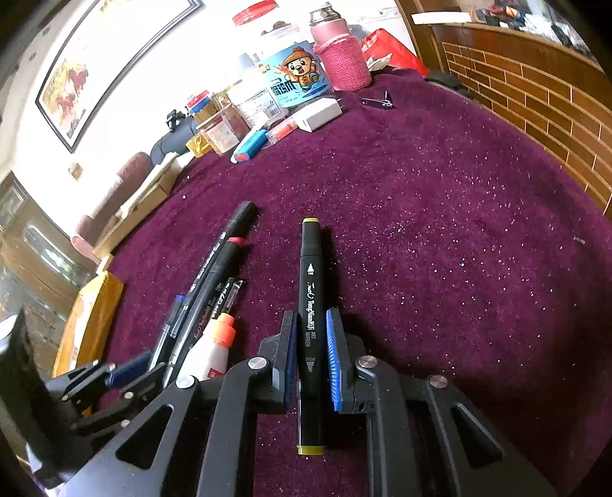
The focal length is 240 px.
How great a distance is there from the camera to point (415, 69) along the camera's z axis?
258 millimetres

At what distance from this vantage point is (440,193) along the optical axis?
0.468ft

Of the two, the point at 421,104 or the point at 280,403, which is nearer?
the point at 280,403

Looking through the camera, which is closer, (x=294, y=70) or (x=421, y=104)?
(x=421, y=104)

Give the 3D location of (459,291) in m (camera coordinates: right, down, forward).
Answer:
(0.080, 0.017, 0.104)

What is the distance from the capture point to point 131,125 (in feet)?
4.233

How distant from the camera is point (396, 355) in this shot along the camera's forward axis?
0.102 metres

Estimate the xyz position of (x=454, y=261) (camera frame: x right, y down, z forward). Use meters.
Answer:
(0.083, 0.002, 0.114)

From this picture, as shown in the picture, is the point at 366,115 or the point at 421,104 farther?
the point at 366,115

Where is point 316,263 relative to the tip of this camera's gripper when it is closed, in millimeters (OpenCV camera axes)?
(4, -33, 9)

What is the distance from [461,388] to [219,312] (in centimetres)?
15.8

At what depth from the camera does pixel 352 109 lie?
0.281 metres

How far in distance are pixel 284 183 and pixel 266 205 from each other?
3.3cm

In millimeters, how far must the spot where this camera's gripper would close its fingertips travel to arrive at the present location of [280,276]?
48

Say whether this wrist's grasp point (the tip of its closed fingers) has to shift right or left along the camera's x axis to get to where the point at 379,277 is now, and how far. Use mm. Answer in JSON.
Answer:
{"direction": "right", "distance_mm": 40}

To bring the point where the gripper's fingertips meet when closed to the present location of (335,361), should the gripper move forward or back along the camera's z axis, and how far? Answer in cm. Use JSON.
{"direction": "back", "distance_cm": 4.9}

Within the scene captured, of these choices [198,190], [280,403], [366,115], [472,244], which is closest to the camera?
[280,403]

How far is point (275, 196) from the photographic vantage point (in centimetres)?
22.9

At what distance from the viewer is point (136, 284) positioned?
11.01 inches

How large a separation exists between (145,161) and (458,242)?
2125mm

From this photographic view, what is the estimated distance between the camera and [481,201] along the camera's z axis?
12.3 centimetres

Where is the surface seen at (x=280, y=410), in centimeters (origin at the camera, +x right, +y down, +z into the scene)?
(-0.9, 5.0, 6.5)

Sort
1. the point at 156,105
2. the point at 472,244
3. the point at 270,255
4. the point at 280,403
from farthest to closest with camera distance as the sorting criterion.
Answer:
the point at 156,105, the point at 270,255, the point at 472,244, the point at 280,403

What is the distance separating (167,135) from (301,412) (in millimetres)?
1864

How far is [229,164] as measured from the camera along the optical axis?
0.362 m

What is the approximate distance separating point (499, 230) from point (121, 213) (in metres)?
0.844

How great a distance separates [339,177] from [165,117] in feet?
6.186
